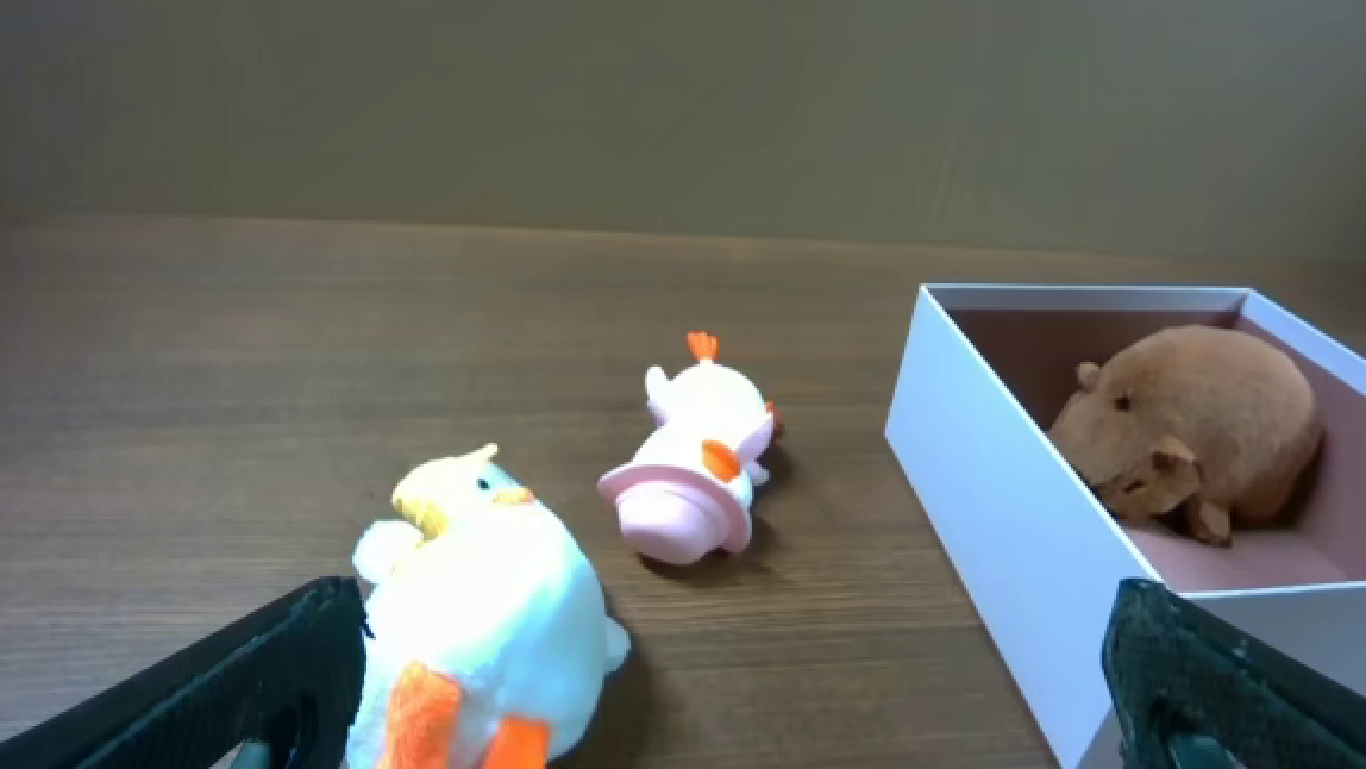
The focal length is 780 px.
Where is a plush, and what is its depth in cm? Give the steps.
Pixel: (1191, 427)
Edges: (1148, 517), (1232, 330)
Apparent size = √((1232 - 1148)² + (517 - 330)²) = 205 px
Real size ≈ 9.5 cm
Depth = focal length × real size / apparent size = 780 × 9.5 / 205 = 36.1 cm
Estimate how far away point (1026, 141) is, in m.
0.620
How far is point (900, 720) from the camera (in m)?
0.272
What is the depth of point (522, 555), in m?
0.234
